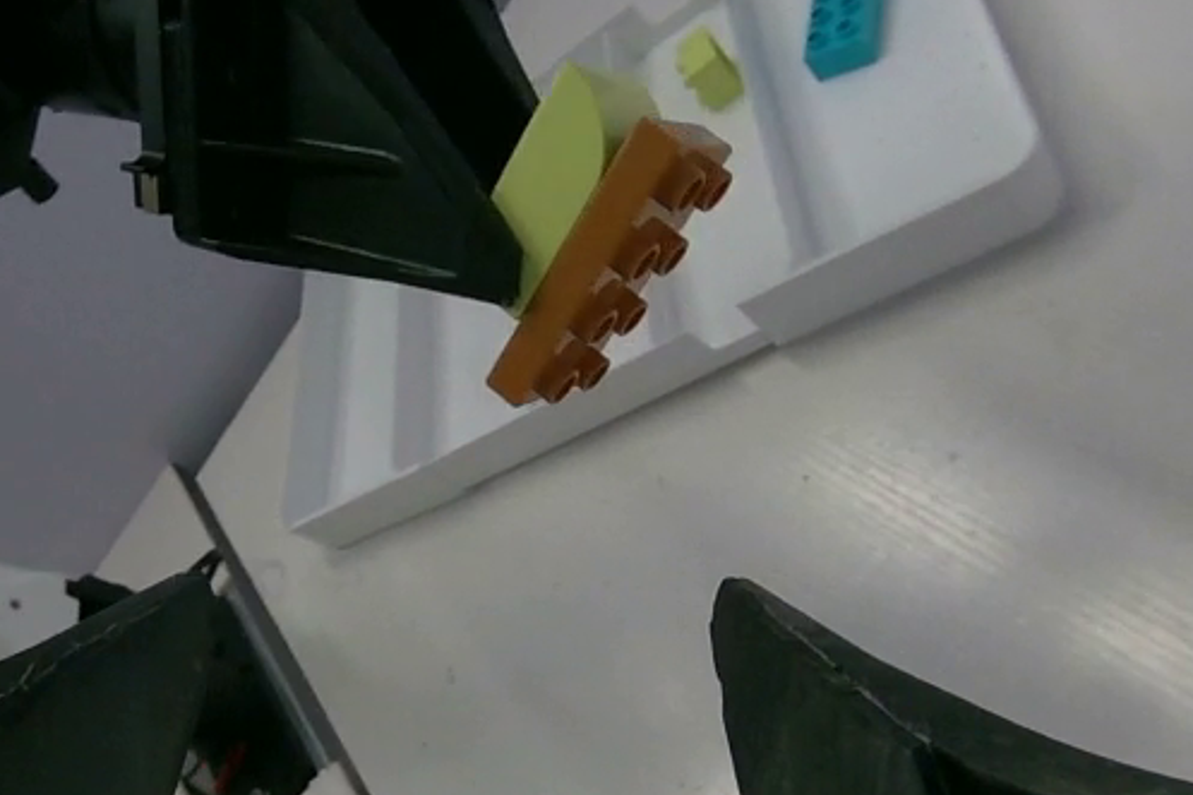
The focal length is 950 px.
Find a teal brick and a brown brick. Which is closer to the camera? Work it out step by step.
Teal brick: at (843, 10), depth ≈ 47.7 cm
Brown brick: at (615, 265), depth ≈ 17.7 cm
Depths: 17.7 < 47.7
Answer: brown brick
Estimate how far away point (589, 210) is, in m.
0.173
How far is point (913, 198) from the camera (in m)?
0.433
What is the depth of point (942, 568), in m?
0.366
